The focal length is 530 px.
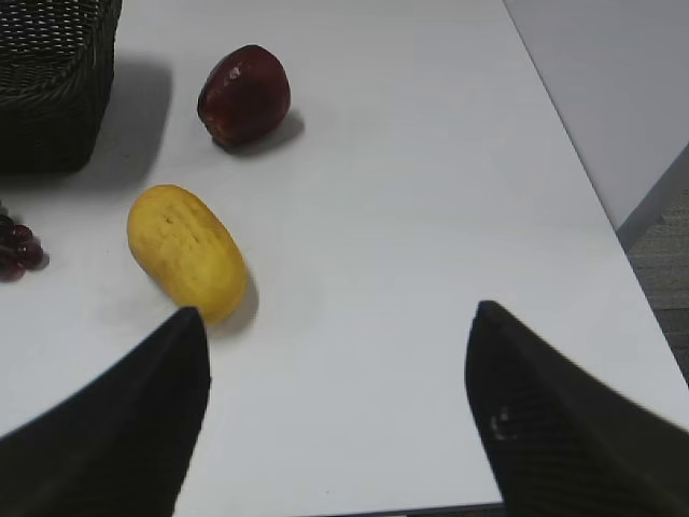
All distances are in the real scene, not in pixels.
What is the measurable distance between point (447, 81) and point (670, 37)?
0.214 meters

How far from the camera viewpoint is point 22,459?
6.7 cm

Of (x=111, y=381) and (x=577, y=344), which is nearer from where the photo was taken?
(x=111, y=381)

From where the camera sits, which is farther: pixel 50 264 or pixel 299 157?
pixel 299 157

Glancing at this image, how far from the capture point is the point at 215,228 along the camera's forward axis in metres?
0.354

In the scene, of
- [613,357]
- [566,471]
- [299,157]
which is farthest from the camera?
[299,157]

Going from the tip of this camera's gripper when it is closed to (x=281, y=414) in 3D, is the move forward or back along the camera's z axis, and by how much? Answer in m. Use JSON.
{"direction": "forward", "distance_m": 0.215}

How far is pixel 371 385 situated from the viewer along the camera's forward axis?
35.1 cm

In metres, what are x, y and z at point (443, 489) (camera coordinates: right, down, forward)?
(0.057, 0.149, 0.317)

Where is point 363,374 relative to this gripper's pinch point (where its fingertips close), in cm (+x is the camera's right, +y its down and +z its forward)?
(1.2, 6.5, 23.4)

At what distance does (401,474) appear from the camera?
1.050 feet

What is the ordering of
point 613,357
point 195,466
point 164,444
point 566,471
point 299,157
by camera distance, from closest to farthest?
point 566,471, point 164,444, point 195,466, point 613,357, point 299,157

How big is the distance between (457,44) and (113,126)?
368mm

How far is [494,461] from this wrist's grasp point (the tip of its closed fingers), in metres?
0.039

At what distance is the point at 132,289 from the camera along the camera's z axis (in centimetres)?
38.2

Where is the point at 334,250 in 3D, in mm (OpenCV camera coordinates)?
(-10, 9, 413)

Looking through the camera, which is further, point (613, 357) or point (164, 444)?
point (613, 357)

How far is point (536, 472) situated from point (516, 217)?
0.381 meters

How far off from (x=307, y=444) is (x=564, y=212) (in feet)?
0.939

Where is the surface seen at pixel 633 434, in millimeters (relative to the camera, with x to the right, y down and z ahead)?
(38, 26, 71)

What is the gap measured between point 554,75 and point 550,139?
0.252ft

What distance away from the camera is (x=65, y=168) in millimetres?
435

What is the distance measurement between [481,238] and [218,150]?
0.241 m

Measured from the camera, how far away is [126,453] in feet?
0.259

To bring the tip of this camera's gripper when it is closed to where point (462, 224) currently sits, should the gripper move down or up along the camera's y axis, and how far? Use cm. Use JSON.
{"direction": "up", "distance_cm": 3.7}

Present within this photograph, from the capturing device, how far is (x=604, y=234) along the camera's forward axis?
441 millimetres

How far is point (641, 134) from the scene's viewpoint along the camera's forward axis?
412mm
